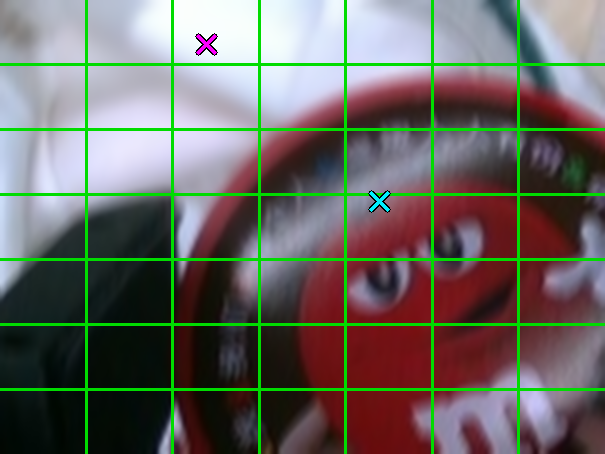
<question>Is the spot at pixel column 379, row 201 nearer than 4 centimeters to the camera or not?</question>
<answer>no</answer>
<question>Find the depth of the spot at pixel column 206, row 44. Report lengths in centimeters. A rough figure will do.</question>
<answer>about 29 centimeters</answer>
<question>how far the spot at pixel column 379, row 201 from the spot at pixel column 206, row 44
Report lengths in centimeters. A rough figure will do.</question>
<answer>about 21 centimeters</answer>
